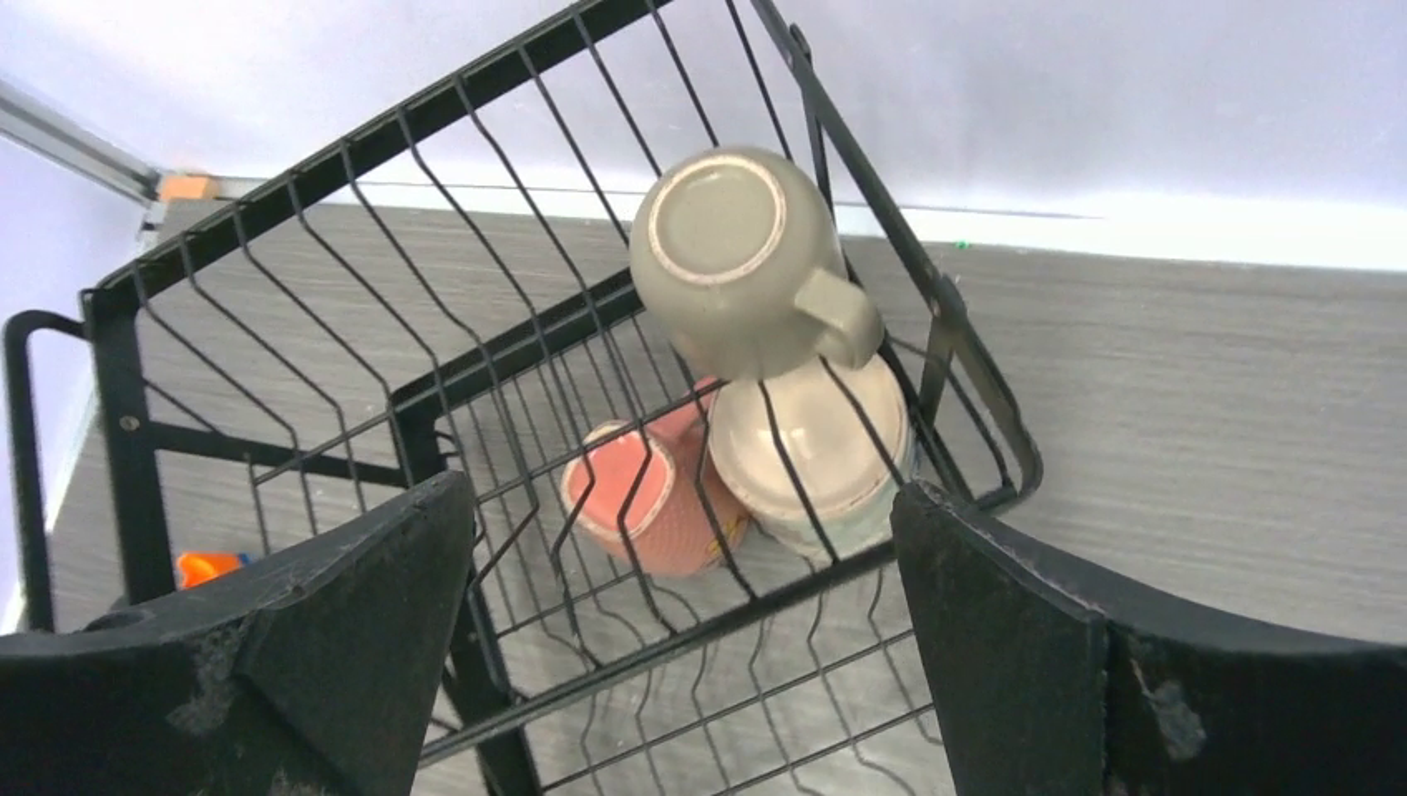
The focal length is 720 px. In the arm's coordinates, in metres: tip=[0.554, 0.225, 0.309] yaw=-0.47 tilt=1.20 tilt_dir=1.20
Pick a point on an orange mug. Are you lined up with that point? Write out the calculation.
Orange mug: pixel (666, 529)
Where the gripper would land, going straight down: (812, 584)
Gap right in the picture: about -0.054 m
Gap up in the picture: about 0.018 m
Picture right, in the arm's axes = (cos(yaw), sin(yaw)) = (cos(-0.47), sin(-0.47)) = (0.892, -0.453)
Picture up, in the arm's axes = (-sin(yaw), cos(yaw)) = (0.453, 0.892)
Move = gap right * picture right + gap up * picture up = -0.054 * (0.892, -0.453) + 0.018 * (0.453, 0.892) = (-0.040, 0.041) m
Target = tip + move = (0.554, 0.225) + (-0.040, 0.041) = (0.514, 0.266) m
Length of the move = sqrt((-0.040)^2 + 0.041^2) = 0.057 m
Lined up (within 0.02 m)? 0.057 >= 0.02, so no
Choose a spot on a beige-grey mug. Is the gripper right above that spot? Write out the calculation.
Beige-grey mug: pixel (754, 302)
Where the gripper would land, going straight down: (812, 584)
Gap right in the picture: about 0.010 m (measured parallel to the ground, though from here the point appears left of the landing spot)
Gap up in the picture: about 0.061 m
Picture right, in the arm's axes = (cos(yaw), sin(yaw)) = (cos(-0.47), sin(-0.47)) = (0.892, -0.453)
Picture up, in the arm's axes = (-sin(yaw), cos(yaw)) = (0.453, 0.892)
Move = gap right * picture right + gap up * picture up = 0.010 * (0.892, -0.453) + 0.061 * (0.453, 0.892) = (0.037, 0.050) m
Target = tip + move = (0.554, 0.225) + (0.037, 0.050) = (0.591, 0.275) m
Length of the move = sqrt(0.037^2 + 0.050^2) = 0.062 m
Lined up (within 0.02 m)? 0.062 >= 0.02, so no
